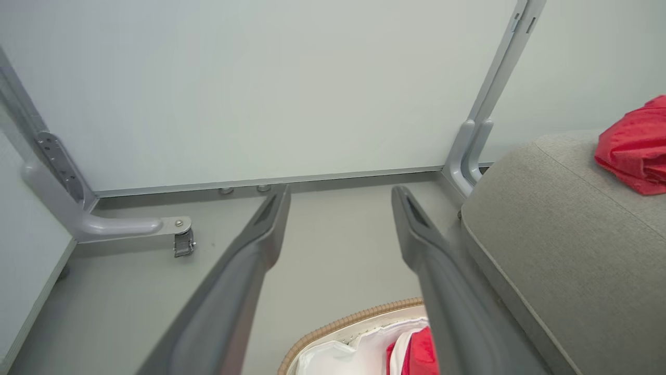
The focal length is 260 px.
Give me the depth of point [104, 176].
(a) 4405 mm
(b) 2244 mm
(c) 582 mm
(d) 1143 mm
c

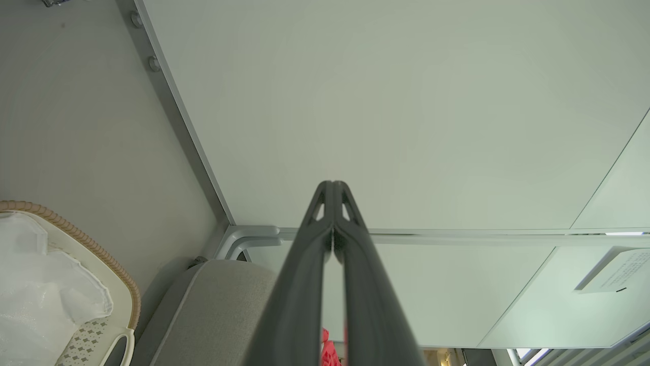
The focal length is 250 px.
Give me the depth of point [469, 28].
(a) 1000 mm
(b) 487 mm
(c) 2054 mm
b

